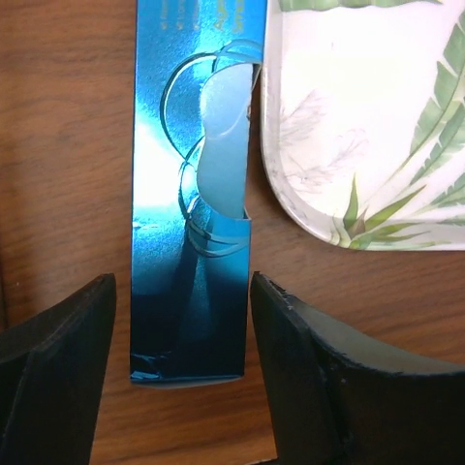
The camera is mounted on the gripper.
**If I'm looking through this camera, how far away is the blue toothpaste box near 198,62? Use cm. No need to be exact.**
approximately 12 cm

